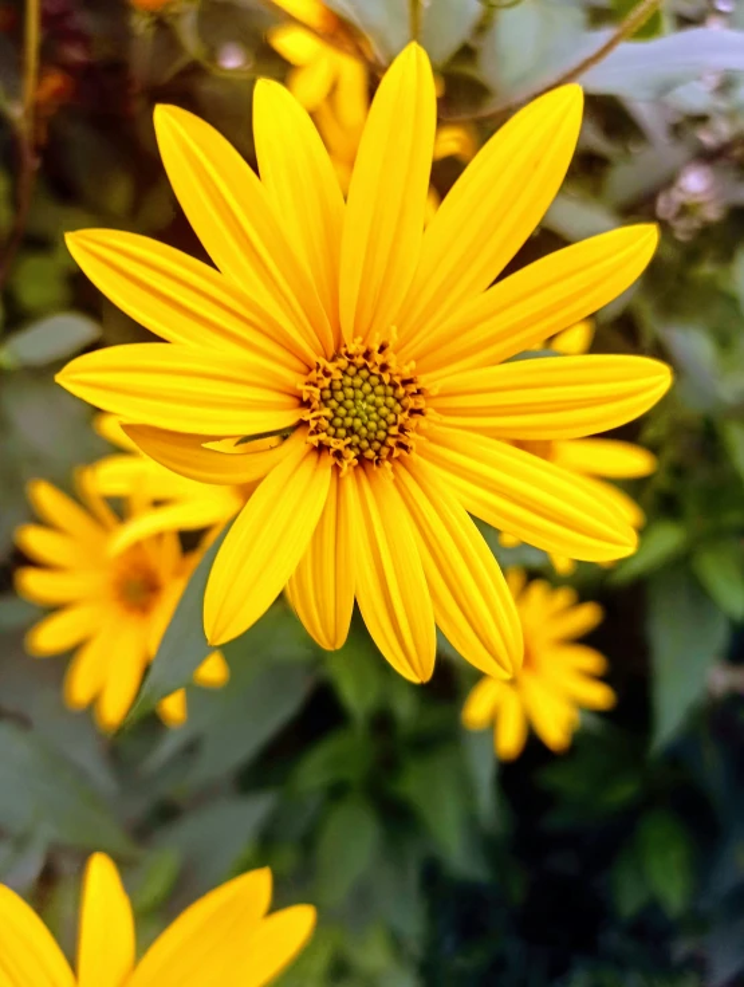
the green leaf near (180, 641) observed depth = 193 mm
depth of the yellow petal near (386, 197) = 179 mm
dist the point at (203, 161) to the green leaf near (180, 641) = 65 mm
